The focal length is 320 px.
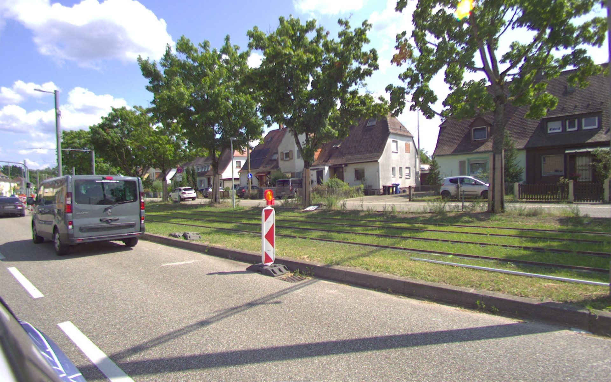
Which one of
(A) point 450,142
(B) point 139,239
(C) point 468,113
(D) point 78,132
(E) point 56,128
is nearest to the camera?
(B) point 139,239

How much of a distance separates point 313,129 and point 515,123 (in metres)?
17.7

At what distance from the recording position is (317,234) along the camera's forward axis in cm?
1001

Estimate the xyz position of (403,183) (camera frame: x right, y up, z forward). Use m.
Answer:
(11.07, 0.67, 34.10)

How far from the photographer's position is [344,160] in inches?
1327

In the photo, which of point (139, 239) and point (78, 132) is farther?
point (78, 132)

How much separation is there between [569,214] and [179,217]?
17.7m

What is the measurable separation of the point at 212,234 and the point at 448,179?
58.8 ft

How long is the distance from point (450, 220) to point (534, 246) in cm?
481

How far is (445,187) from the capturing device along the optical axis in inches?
870

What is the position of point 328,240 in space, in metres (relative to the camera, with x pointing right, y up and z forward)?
(0.77, -1.39, 8.99)

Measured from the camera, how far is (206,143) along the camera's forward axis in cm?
2452

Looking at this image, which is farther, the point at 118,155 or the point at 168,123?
the point at 118,155

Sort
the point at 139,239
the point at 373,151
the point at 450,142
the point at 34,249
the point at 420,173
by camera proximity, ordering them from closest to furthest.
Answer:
the point at 139,239
the point at 34,249
the point at 450,142
the point at 373,151
the point at 420,173

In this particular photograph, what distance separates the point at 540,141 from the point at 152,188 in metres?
25.7

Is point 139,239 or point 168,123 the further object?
point 168,123

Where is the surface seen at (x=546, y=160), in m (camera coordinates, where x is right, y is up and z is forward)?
(17.40, 1.98, 22.44)

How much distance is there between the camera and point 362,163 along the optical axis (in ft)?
104

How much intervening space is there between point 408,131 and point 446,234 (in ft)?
92.0

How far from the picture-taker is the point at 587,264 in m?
5.59

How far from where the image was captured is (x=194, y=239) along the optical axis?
883 cm

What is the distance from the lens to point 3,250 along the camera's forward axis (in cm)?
893

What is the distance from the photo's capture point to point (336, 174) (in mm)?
34445
